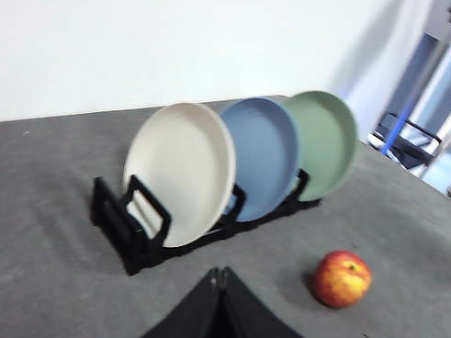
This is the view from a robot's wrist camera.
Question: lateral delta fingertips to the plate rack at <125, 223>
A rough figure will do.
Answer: 12 cm left.

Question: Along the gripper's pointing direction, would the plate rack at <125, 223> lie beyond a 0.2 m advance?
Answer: Yes.

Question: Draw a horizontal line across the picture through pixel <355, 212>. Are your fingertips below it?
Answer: Yes.

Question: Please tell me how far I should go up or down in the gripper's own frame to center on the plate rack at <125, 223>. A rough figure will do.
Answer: 14 cm down.

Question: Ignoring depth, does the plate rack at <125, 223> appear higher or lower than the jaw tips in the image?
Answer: Higher.

